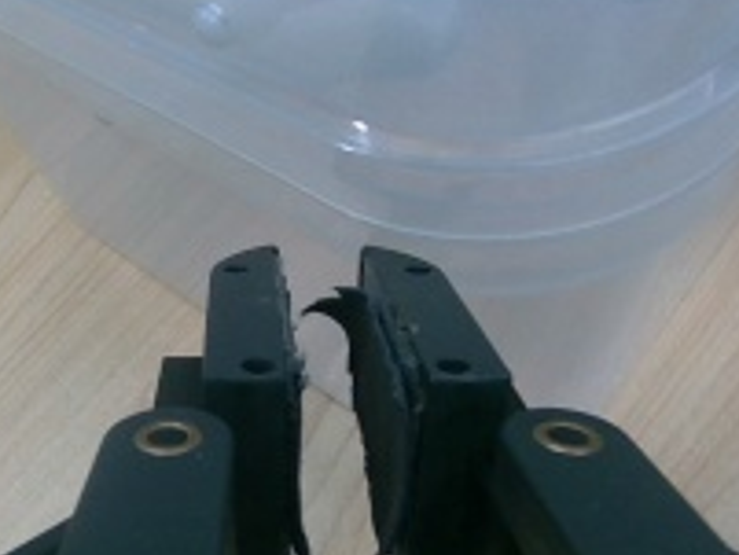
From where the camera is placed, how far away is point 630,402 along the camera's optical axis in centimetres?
19.0

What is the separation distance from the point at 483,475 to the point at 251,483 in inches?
0.95

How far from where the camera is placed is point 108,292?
22.2 cm

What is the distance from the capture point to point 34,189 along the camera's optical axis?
0.813 feet

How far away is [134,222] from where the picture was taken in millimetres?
202

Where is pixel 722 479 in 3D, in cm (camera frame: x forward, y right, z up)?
(17.9, 7.4, -4.3)

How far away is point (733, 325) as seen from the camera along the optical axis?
19.7cm

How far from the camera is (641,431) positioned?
0.186m

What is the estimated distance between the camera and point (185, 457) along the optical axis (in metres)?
0.071

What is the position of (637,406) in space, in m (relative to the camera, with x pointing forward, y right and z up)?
(0.189, 0.060, -0.029)

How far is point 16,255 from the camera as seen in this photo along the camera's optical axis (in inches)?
9.18

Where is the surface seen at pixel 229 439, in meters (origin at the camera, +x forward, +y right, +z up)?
(0.074, -0.013, -0.015)

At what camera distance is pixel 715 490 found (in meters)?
0.178

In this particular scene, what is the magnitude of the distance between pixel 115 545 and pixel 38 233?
0.653ft
